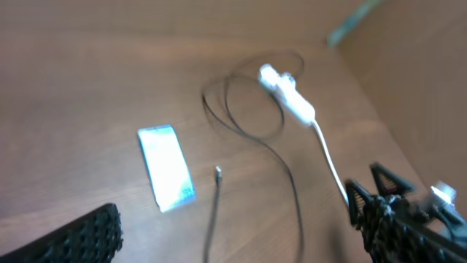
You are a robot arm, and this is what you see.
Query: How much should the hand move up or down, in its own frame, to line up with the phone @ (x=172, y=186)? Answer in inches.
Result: 8.9 in down
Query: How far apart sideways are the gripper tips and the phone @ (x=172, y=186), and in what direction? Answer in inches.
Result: 4.7 in left
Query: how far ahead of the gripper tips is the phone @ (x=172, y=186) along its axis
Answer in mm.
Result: 296 mm
